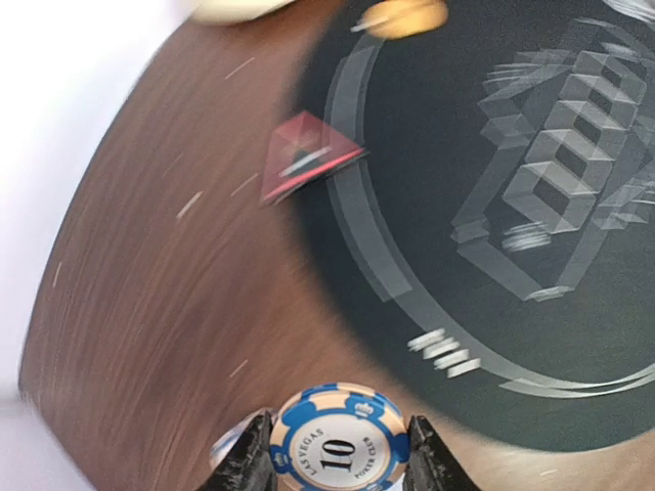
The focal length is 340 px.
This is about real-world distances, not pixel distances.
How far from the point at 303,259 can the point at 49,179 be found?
31.4 cm

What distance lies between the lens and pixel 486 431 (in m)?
0.202

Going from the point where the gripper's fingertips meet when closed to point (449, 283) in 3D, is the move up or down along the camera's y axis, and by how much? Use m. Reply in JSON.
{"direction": "up", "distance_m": 0.034}

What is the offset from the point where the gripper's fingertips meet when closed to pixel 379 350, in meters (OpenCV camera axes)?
(0.028, 0.011, 0.133)

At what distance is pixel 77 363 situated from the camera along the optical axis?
293 mm

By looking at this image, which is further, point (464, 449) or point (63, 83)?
point (63, 83)

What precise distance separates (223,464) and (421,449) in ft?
0.156

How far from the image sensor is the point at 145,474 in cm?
26.0

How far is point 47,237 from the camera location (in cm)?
31.5

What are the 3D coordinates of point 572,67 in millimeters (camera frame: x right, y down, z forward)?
(200, -160, 214)

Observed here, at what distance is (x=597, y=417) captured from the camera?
0.599 ft

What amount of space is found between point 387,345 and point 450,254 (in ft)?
0.245

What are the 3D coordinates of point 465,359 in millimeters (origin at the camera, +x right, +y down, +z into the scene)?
(86, 69, 212)

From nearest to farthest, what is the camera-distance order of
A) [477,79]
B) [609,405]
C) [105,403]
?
[609,405]
[477,79]
[105,403]

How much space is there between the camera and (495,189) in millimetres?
220

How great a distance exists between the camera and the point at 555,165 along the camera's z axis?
0.212 meters

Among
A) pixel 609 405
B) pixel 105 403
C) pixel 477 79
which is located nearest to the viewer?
pixel 609 405

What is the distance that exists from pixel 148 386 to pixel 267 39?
0.344 metres

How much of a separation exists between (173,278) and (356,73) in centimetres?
23.0

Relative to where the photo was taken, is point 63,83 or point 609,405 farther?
point 63,83

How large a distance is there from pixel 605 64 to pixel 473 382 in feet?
0.956

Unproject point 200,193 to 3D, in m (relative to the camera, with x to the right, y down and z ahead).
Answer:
(-0.116, -0.053, 0.276)

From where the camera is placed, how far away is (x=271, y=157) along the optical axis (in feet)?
0.846

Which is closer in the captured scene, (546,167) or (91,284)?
(546,167)

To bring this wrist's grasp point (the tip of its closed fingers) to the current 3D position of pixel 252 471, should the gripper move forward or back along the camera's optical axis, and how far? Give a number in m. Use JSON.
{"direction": "back", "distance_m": 0.023}

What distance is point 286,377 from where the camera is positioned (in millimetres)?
240

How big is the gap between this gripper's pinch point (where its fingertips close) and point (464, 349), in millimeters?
147
